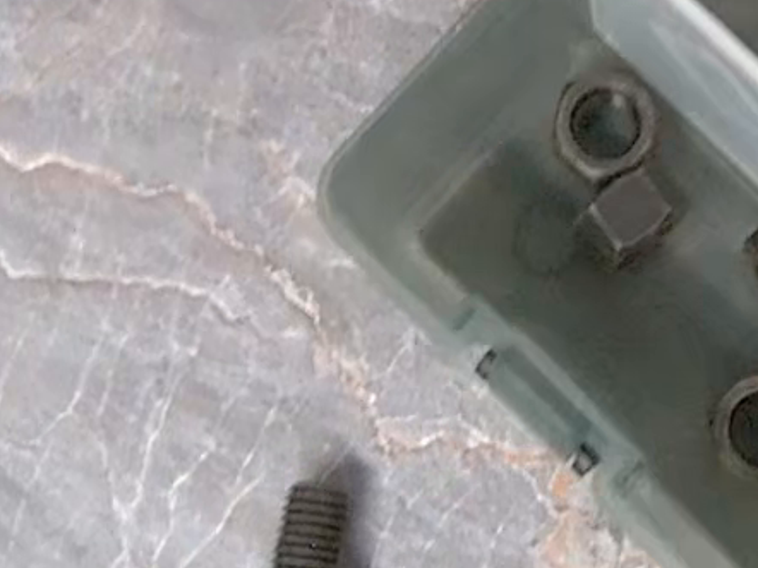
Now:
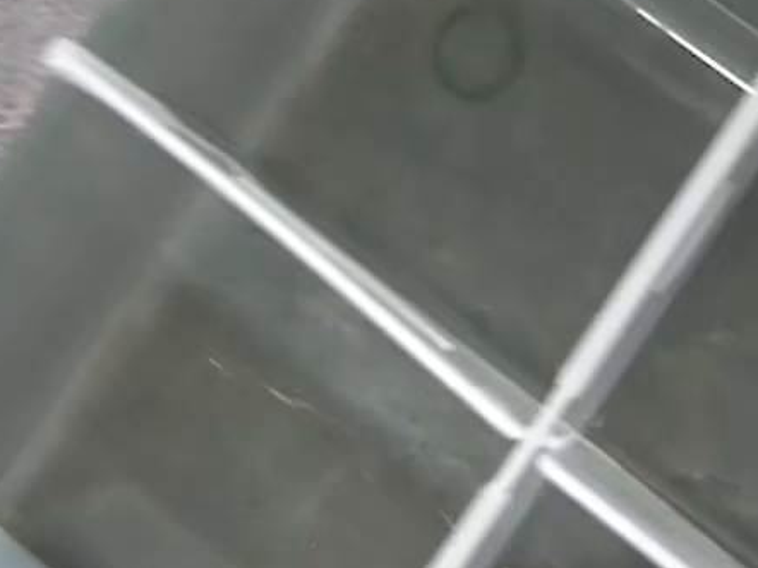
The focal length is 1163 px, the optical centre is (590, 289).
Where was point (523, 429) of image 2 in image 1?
out of view
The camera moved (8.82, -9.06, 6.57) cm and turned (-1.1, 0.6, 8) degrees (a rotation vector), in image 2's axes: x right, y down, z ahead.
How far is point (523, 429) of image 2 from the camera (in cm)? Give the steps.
In image 1: out of view, so can't triangulate
Depth: about 13.2 cm
